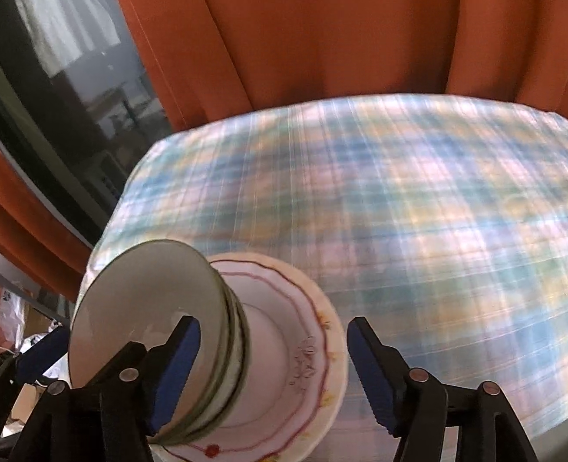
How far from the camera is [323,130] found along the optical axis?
43.4 cm

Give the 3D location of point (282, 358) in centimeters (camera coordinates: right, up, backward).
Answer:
(-0.1, -10.0, -19.5)

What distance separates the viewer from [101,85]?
866 millimetres

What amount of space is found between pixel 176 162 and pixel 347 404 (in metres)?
0.464

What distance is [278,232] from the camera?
31.0 cm

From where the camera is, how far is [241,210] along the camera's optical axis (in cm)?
34.6

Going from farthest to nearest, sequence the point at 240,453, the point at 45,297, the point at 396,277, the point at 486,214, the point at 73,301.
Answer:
the point at 45,297, the point at 73,301, the point at 486,214, the point at 396,277, the point at 240,453

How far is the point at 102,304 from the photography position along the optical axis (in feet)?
0.496

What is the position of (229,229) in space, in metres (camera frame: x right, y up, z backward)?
(-0.068, 0.002, -0.329)

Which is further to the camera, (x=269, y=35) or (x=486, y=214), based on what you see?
(x=269, y=35)

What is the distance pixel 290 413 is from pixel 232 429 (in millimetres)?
52

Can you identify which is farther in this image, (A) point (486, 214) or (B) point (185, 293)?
(A) point (486, 214)

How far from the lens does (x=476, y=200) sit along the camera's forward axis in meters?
0.288

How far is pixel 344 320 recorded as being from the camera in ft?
0.762

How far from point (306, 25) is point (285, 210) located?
1.131 feet

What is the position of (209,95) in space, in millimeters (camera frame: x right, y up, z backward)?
(-147, 278, -482)

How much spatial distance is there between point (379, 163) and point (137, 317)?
347 mm

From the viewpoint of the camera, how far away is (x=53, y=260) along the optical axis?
2.642 ft

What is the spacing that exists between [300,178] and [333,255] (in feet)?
0.433

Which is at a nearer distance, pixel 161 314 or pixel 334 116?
pixel 161 314

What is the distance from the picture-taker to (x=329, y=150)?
0.394 metres

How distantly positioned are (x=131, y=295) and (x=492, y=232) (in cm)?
37.4

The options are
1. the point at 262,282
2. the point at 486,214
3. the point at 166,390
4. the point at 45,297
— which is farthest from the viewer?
the point at 45,297
